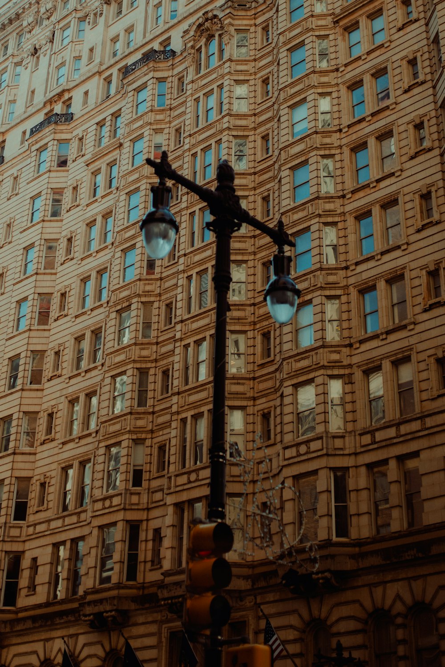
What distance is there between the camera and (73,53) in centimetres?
5831

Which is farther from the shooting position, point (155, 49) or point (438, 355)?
point (155, 49)

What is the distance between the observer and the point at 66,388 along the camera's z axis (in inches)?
1812

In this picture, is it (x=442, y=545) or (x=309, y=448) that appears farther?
(x=309, y=448)

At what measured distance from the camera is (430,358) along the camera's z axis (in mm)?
29562

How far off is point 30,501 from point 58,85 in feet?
92.6

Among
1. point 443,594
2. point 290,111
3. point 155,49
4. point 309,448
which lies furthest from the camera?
point 155,49

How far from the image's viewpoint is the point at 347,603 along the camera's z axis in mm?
29156

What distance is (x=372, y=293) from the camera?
109 feet

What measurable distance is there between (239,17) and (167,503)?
24549 millimetres

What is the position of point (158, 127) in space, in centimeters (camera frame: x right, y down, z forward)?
(-336, -1086, 4684)

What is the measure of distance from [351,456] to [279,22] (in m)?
21.9

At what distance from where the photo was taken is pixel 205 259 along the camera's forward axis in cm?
4003

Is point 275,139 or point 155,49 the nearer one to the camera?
point 275,139

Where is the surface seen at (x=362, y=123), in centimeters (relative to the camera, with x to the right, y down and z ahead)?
(568, -854, 3619)

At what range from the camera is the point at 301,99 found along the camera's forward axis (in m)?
38.9

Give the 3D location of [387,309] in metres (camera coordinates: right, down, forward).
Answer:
(5.94, -0.87, 31.97)

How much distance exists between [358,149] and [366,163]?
38.5 inches

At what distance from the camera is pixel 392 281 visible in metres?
32.4

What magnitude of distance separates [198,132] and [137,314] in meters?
9.56

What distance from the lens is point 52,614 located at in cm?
4062

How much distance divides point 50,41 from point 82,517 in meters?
35.6

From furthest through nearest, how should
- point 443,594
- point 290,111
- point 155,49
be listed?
1. point 155,49
2. point 290,111
3. point 443,594
